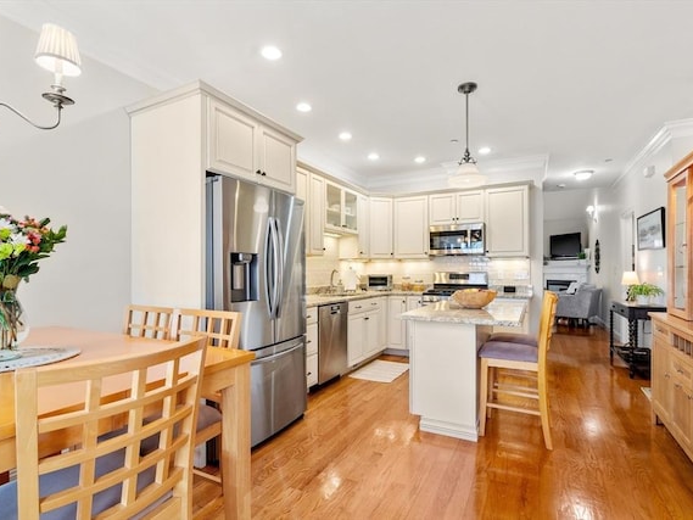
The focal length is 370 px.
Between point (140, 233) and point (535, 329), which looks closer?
point (140, 233)

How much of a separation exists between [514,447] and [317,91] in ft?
10.2

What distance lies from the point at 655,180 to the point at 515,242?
181 centimetres

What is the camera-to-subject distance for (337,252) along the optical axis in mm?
5417

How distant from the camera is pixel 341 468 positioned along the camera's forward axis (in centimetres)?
225

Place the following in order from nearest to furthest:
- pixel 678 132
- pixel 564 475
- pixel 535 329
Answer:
pixel 564 475
pixel 678 132
pixel 535 329

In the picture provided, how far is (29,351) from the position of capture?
146cm

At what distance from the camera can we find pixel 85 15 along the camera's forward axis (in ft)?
7.24

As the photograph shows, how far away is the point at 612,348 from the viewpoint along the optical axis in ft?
15.1

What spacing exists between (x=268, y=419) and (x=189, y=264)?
1187 mm

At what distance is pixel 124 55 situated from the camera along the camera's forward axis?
2.56 metres

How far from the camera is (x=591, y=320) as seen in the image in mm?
7780

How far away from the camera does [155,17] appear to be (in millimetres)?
2225

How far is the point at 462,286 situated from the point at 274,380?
11.4ft

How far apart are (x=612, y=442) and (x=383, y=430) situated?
1576 millimetres

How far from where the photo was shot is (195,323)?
1994 millimetres

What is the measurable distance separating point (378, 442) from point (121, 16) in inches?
124

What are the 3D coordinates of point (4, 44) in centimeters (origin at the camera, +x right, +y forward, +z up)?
(-187, 205, 118)

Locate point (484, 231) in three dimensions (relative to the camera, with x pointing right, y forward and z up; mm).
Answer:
(1872, 4987, 381)

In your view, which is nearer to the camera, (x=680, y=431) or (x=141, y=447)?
(x=141, y=447)

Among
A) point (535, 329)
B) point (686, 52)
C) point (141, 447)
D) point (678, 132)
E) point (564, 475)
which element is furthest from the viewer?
point (535, 329)

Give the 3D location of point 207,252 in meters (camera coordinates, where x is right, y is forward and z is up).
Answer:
(-0.86, 2.31, 0.05)

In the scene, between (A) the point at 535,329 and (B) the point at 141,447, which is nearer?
(B) the point at 141,447
